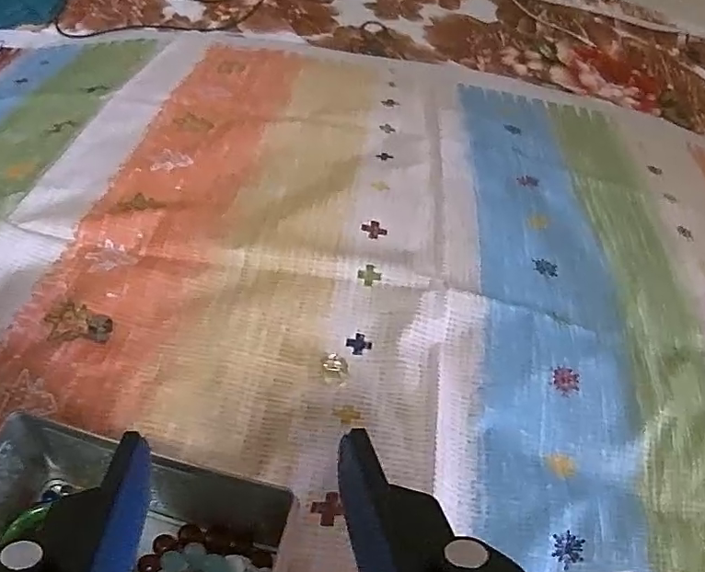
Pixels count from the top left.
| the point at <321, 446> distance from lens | 30.3 cm |
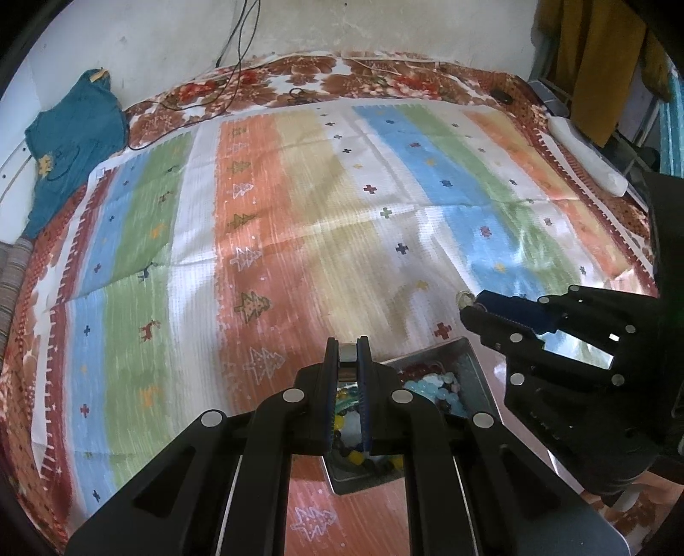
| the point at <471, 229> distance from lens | 34.5 cm |
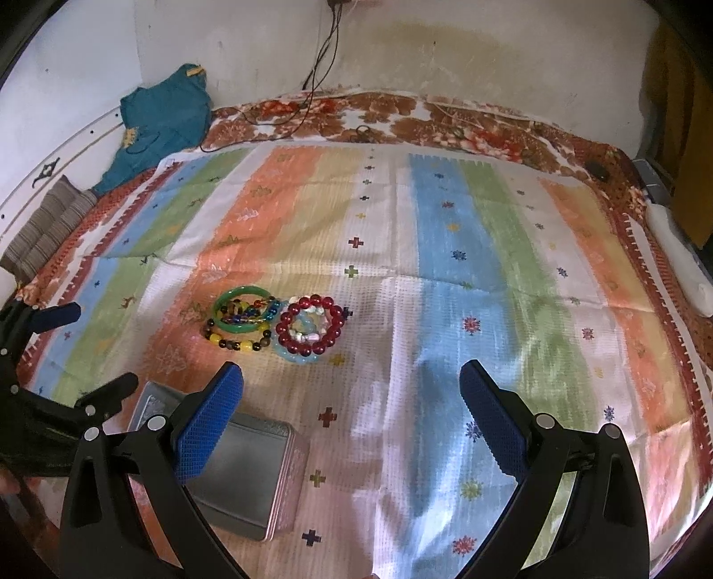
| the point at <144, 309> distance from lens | 29.3 cm |
